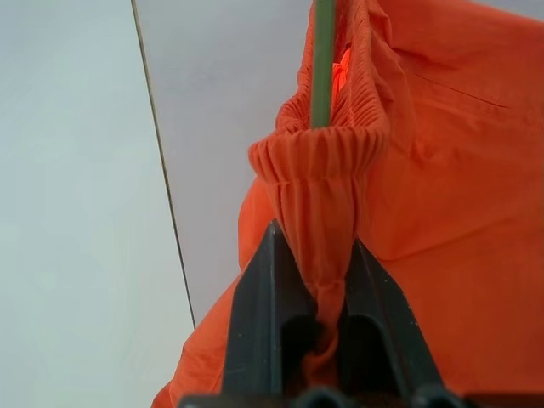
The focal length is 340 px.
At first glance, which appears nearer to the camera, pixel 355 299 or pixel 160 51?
pixel 355 299

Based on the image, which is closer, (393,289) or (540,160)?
(393,289)

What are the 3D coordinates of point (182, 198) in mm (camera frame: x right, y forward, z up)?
(-88, 337, 5)

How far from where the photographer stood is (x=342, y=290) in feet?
0.213

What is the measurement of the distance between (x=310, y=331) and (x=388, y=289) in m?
0.017

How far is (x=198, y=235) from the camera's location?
319 millimetres

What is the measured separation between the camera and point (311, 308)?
0.201 feet

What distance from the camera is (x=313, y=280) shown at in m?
0.065

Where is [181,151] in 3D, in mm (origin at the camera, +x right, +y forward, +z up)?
(-93, 352, 54)

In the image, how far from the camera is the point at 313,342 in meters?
0.063

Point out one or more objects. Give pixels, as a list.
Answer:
- shorts (442, 195)

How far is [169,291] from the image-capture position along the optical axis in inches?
12.57

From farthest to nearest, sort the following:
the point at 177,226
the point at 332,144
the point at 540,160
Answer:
the point at 177,226
the point at 540,160
the point at 332,144

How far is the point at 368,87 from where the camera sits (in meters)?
0.088

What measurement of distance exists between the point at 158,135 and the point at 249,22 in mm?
155

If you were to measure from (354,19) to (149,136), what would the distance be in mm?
314

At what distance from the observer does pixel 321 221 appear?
0.208ft
